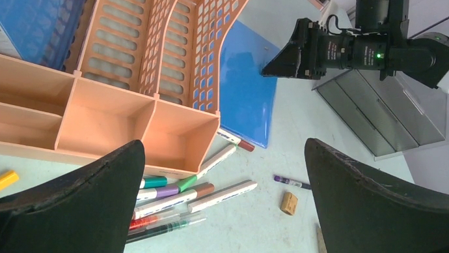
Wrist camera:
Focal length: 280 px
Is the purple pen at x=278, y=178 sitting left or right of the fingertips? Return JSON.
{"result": "right"}

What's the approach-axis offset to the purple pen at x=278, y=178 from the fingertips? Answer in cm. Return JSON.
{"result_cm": 13.3}

